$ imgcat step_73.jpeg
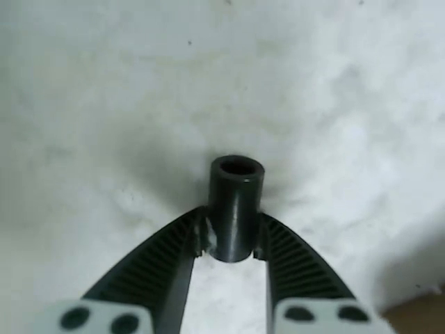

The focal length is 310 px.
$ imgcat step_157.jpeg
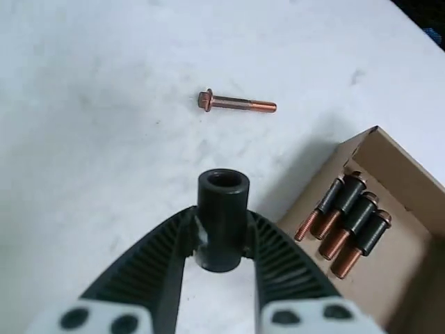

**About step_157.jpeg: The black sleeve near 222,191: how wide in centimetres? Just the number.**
1.9

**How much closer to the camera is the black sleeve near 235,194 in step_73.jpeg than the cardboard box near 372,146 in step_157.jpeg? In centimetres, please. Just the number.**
17.9

